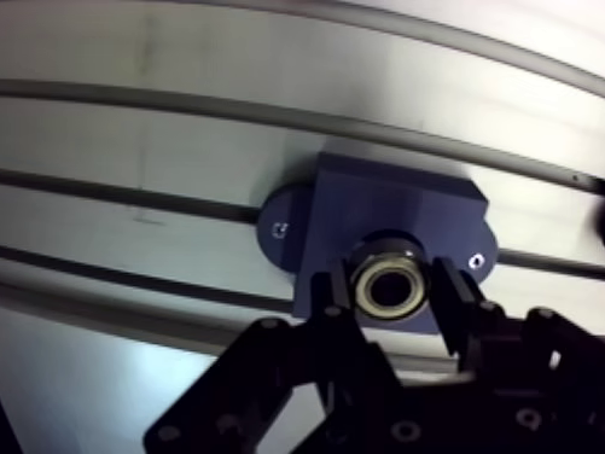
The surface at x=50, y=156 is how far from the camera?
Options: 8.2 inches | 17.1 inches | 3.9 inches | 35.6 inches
8.2 inches
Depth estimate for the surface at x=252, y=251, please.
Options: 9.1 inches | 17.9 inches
9.1 inches
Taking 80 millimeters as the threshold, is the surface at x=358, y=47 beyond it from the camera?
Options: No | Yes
Yes
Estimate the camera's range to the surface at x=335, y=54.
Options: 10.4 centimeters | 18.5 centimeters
18.5 centimeters
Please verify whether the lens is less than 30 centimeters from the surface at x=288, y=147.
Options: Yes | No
Yes
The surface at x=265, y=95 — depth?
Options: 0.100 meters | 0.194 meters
0.194 meters
